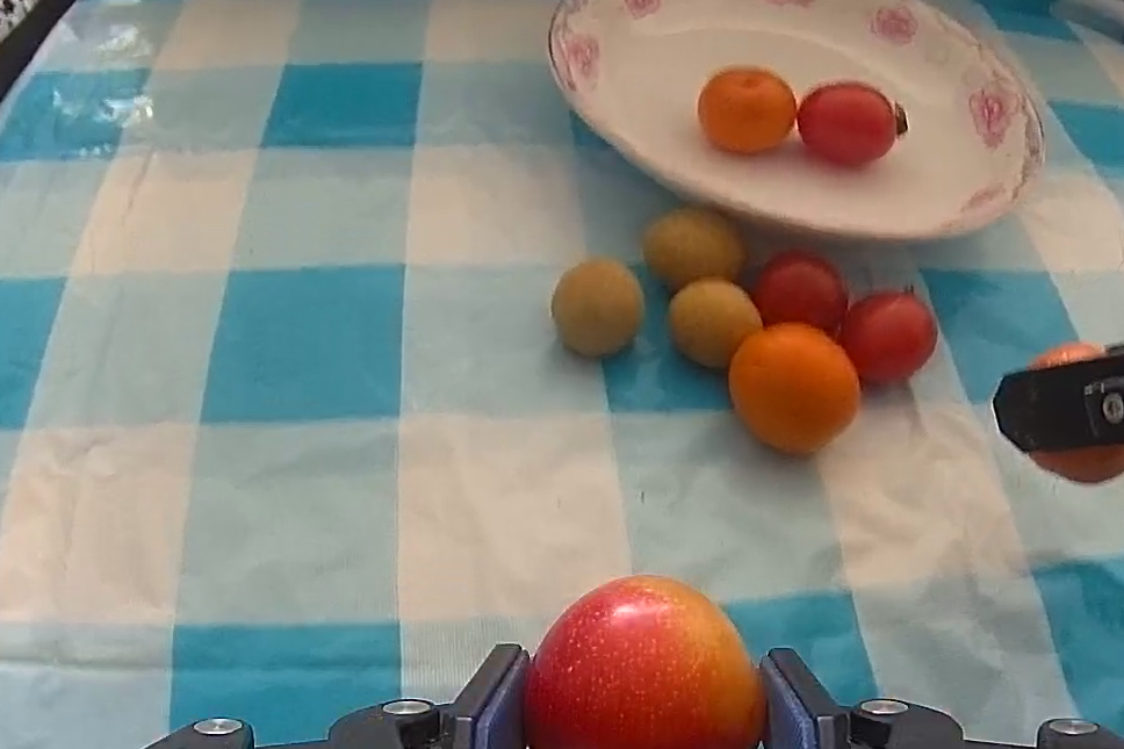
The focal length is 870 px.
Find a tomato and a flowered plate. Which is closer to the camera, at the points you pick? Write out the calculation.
Tomato: pixel (888, 335), depth ≈ 23.9 cm
Flowered plate: pixel (643, 31), depth ≈ 31.5 cm
Depths: 23.9 < 31.5
Closer to the camera: tomato
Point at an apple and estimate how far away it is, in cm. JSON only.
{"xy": [643, 697], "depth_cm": 12.5}
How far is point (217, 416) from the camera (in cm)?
21.3
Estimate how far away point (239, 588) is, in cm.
19.1
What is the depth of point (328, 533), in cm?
20.2
